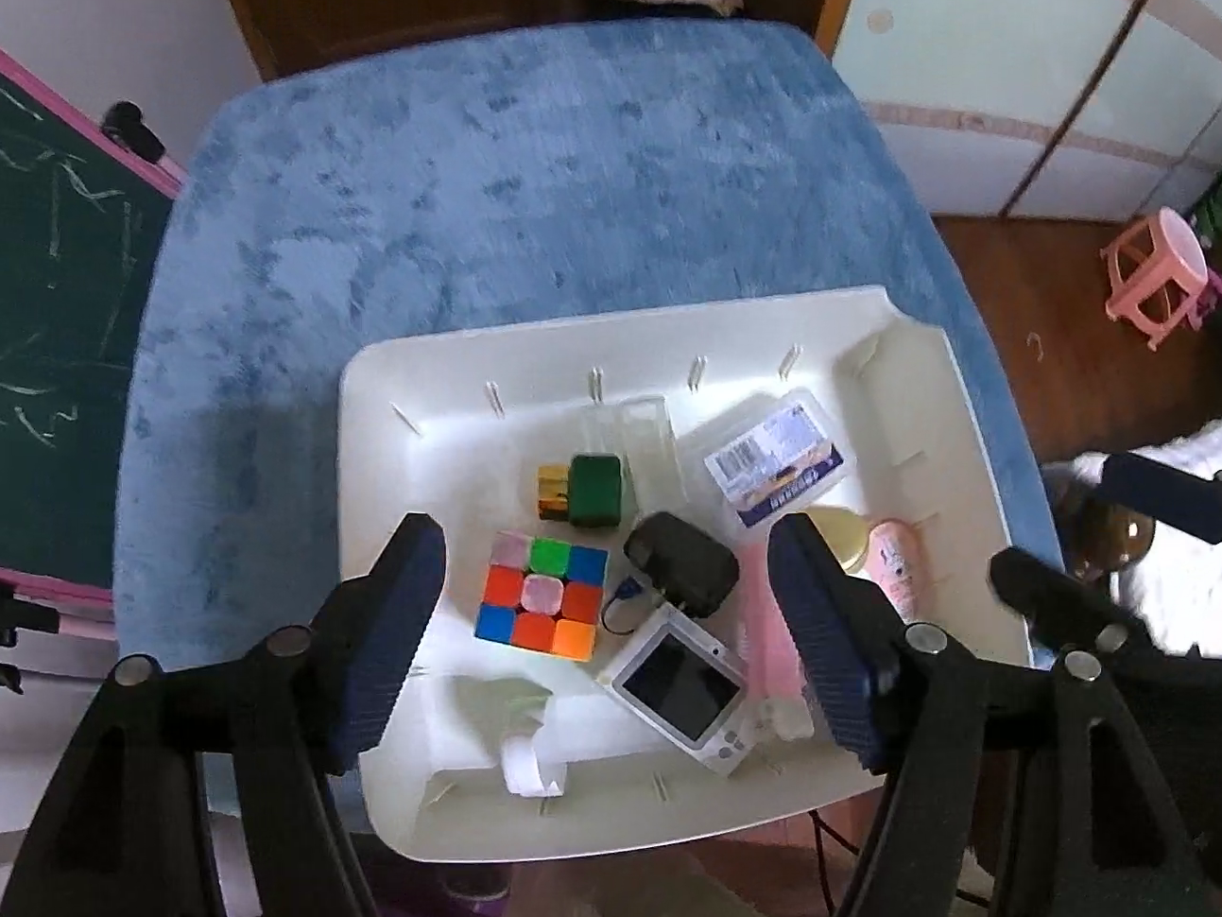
<question>how far is the black charger at pixel (682, 562) from the white bin at pixel (373, 461) in real life
Use inches. Digits only.</question>
<answer>6.5</answer>
<question>Verify: width of the black charger > 0.7 in?</question>
<answer>Yep.</answer>
<question>For this photo, is the black charger or the blue cloth closer to the camera?</question>
<answer>black charger</answer>
<question>Give the 3D distance separating the blue cloth at pixel (543, 187) and the puzzle cube at pixel (543, 598). Use inches. Digits only.</question>
<answer>11.6</answer>
